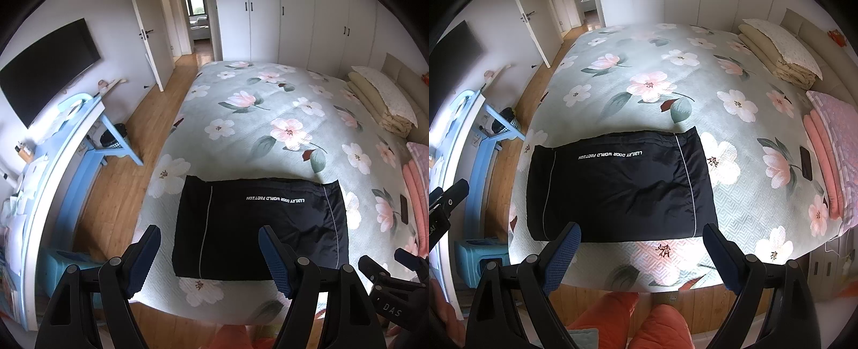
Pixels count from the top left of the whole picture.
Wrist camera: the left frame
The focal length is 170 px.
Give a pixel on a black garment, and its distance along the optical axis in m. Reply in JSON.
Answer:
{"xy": [241, 228], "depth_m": 0.397}

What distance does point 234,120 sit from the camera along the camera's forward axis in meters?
0.713

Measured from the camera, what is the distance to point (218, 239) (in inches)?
15.54

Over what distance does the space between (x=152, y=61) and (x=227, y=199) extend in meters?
2.108

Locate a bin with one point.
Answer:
(114, 137)

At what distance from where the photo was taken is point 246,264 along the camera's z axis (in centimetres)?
36.0

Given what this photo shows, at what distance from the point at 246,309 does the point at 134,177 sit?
1254 millimetres

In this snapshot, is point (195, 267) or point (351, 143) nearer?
point (195, 267)

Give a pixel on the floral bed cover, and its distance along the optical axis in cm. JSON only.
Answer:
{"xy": [268, 129], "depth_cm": 66.7}

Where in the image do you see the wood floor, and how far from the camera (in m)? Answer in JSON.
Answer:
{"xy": [150, 107], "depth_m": 1.804}

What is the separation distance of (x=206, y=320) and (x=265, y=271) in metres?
0.230

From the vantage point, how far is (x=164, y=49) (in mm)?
1837

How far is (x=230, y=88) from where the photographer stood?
2.850 ft

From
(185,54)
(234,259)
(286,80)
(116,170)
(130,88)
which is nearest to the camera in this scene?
(234,259)

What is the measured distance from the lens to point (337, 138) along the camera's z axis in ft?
2.015

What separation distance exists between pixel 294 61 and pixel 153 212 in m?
2.172

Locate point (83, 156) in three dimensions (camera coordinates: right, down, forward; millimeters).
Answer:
(-1171, -245, 1165)

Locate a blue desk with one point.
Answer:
(67, 150)

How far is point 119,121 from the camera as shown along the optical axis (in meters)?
1.607

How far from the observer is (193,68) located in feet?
7.679

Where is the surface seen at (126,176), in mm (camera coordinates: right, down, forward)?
(-733, -63, 1303)

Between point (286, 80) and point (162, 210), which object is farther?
point (286, 80)
